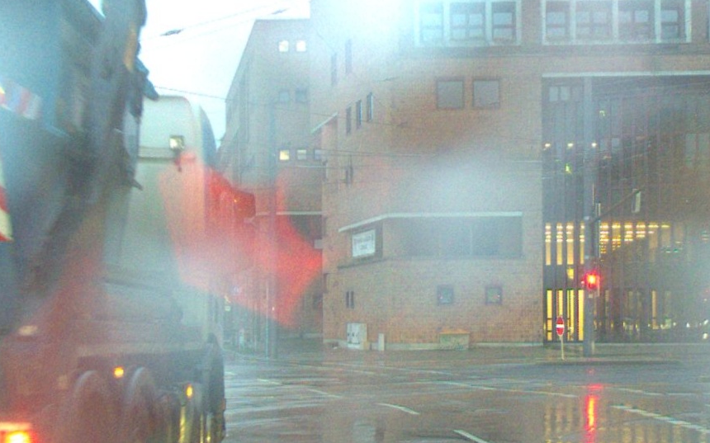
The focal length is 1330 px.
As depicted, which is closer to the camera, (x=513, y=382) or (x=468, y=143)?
(x=513, y=382)

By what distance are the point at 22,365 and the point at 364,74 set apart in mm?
67000

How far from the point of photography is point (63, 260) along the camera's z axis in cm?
625

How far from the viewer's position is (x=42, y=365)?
5956 mm

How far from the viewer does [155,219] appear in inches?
413

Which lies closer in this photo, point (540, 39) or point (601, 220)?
point (601, 220)

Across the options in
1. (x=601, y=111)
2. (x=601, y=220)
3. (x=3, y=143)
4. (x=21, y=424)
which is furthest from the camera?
(x=601, y=111)

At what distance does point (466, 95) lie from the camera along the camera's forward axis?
67011 millimetres

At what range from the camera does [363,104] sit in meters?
72.5

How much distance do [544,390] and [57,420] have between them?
2178 centimetres

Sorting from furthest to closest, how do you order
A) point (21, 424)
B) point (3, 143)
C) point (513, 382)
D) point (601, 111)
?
point (601, 111), point (513, 382), point (3, 143), point (21, 424)

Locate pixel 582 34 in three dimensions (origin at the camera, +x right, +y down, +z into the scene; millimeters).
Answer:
(11397, -8922, 67013)

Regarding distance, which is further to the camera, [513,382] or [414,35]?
[414,35]

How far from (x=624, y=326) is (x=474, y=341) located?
748 cm

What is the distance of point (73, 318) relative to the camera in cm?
630

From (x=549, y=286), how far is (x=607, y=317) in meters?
3.30

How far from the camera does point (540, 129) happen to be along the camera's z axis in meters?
66.7

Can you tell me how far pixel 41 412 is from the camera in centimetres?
533

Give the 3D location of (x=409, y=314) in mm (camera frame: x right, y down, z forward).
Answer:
(2717, 4469, 66586)

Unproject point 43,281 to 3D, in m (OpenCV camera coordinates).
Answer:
(-1.45, 0.27, 6.24)

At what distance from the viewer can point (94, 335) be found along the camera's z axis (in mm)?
6169

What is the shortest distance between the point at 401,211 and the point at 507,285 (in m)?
6.39

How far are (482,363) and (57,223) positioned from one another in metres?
60.8
